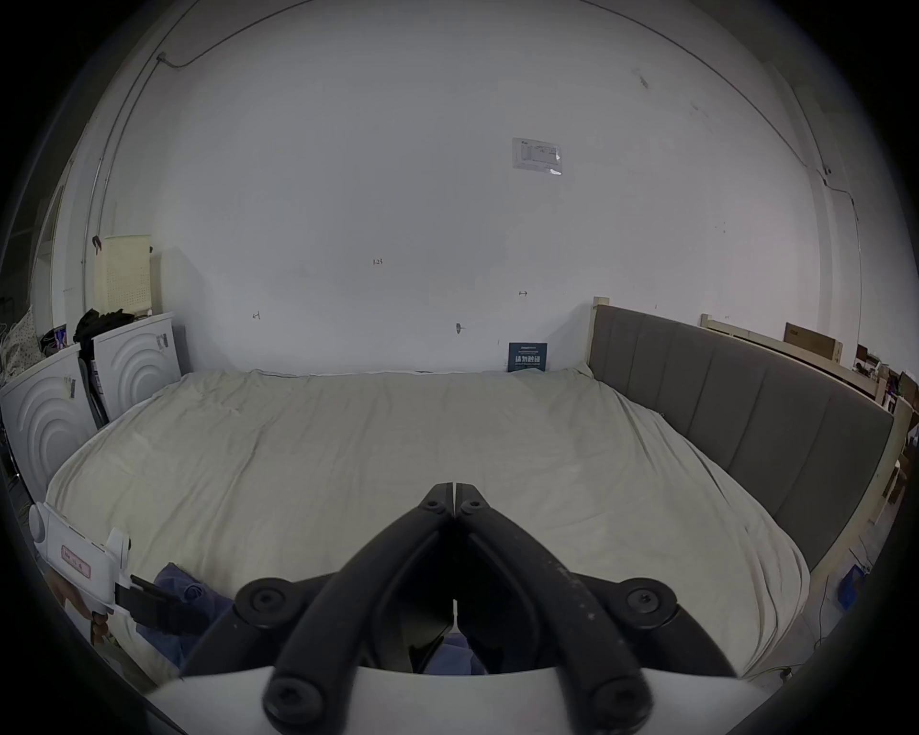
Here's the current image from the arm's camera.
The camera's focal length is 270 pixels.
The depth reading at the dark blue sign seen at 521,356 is 120.0 cm.
